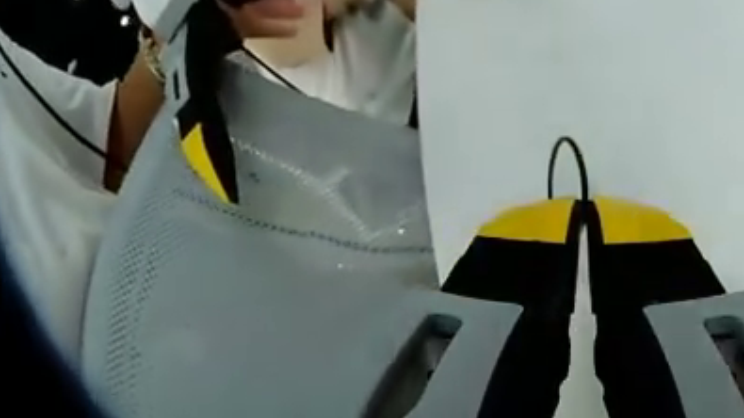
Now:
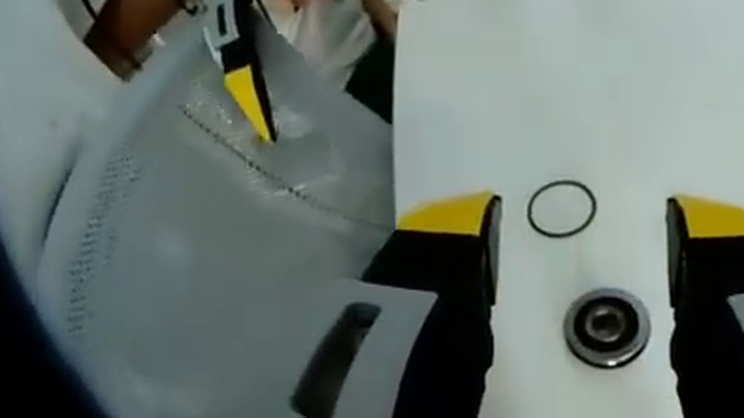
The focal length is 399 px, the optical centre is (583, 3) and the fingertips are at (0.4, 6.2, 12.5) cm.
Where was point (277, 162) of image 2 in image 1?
[297, 213]
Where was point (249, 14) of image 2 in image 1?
[217, 68]
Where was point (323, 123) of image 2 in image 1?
[335, 154]
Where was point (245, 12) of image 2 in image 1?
[209, 67]
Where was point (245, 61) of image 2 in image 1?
[196, 120]
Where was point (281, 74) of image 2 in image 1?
[269, 119]
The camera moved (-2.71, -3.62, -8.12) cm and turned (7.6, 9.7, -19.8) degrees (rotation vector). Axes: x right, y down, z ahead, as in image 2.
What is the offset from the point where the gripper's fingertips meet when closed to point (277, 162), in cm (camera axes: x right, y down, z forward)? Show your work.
In image 1: (297, 213)
Lens distortion: too large to triangulate
Estimated depth ≈ 22.0 cm
Right of the camera ≈ -23.3 cm
Down from the camera ≈ 12.2 cm
Offset = (right, down, depth) − fingertips = (-23.3, 12.2, 22.0) − (0.4, 6.2, 12.5) = (-23.7, 6.0, 9.5) cm
Between the fingers? no
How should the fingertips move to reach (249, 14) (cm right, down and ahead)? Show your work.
In image 1: (217, 68)
Lens distortion: too large to triangulate
Estimated depth ≈ 19.9 cm
Right of the camera ≈ -22.5 cm
Down from the camera ≈ 0.7 cm
Offset = (right, down, depth) − fingertips = (-22.5, 0.7, 19.9) − (0.4, 6.2, 12.5) = (-22.9, -5.5, 7.4) cm
Between the fingers? no
